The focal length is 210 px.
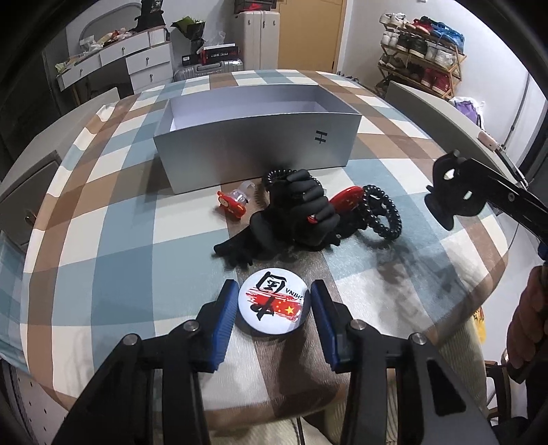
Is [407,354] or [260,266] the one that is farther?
[260,266]

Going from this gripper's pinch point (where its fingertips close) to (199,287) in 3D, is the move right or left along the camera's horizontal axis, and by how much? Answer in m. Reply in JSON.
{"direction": "left", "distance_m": 0.050}

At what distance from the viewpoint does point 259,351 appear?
0.366 feet

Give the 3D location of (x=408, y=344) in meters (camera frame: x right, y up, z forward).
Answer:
(0.055, -0.045, 0.065)

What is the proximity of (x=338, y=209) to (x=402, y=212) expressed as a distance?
0.093 meters

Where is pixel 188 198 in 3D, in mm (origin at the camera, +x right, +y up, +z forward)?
(-78, 32, 177)

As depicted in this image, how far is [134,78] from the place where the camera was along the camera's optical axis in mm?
969

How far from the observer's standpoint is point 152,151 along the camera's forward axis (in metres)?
0.223

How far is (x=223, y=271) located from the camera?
0.460 feet

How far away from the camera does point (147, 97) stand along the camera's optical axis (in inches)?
14.56

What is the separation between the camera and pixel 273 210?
13.4 centimetres

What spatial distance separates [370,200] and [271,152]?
0.095 m

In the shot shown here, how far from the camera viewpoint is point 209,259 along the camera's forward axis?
0.144 m

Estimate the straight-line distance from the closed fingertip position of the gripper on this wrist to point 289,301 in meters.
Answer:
0.018

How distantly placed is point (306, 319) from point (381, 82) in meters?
1.957

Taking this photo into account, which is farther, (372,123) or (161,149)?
(372,123)

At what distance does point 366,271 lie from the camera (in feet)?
0.473

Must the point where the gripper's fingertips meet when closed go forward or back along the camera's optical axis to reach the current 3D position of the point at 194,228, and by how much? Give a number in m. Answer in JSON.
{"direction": "forward", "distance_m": 0.028}

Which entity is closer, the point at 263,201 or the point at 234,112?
the point at 263,201

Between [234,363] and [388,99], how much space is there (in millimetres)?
664

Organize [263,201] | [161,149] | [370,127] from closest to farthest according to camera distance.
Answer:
[161,149]
[263,201]
[370,127]

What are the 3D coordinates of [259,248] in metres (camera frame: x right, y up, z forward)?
(-0.010, -0.010, 0.141)

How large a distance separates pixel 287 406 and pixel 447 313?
14.3cm

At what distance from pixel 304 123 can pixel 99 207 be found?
224 millimetres

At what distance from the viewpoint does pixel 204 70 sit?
100.5 centimetres

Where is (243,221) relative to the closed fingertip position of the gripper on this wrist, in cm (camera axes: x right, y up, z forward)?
(-2.4, 4.5, 3.5)

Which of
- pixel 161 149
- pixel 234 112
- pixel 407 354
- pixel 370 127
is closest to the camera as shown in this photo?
pixel 407 354
